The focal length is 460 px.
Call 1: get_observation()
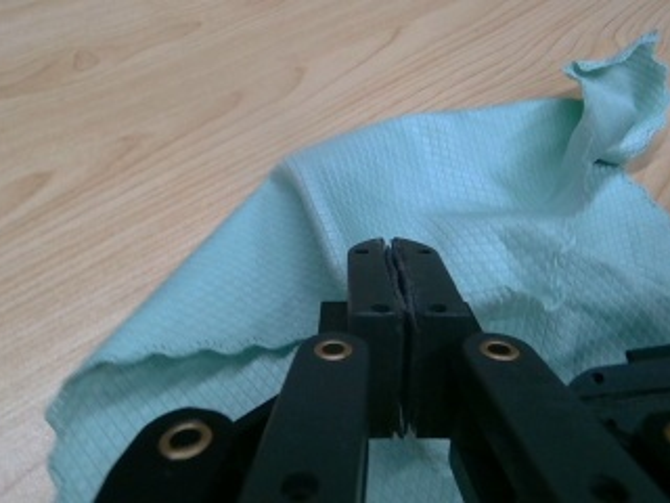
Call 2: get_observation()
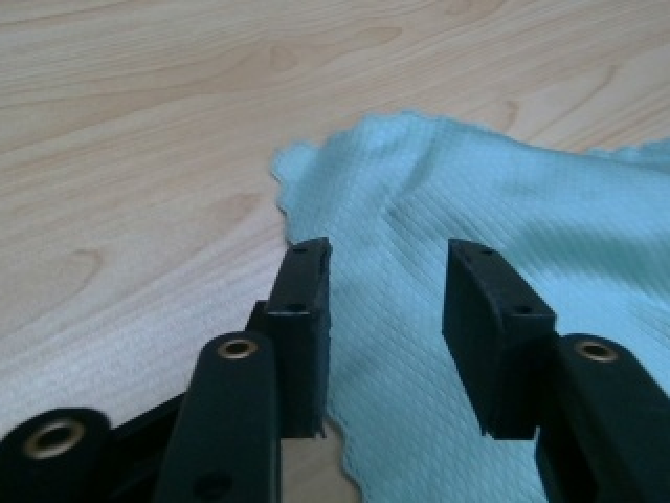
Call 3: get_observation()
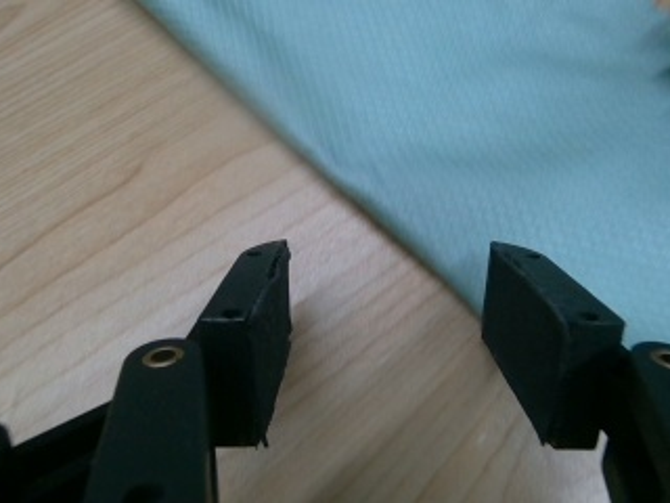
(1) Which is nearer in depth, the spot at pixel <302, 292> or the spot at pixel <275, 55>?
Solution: The spot at pixel <302, 292>
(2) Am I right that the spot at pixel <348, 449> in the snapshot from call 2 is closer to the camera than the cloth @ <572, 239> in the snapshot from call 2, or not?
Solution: Yes
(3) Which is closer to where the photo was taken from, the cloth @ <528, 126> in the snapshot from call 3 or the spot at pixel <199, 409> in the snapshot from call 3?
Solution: The spot at pixel <199, 409> in the snapshot from call 3
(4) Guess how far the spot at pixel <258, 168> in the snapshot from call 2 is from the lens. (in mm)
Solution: 159 millimeters
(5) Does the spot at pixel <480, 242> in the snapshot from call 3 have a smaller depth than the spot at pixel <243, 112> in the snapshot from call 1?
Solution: Yes
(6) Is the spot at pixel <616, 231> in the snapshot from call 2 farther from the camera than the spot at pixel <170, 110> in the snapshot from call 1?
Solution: No
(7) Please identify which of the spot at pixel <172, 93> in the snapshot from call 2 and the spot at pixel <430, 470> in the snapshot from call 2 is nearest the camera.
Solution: The spot at pixel <430, 470> in the snapshot from call 2
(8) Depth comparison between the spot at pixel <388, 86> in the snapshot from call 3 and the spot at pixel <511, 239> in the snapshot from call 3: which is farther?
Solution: The spot at pixel <388, 86> in the snapshot from call 3
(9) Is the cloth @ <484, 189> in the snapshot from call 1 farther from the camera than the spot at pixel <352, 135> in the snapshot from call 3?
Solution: Yes
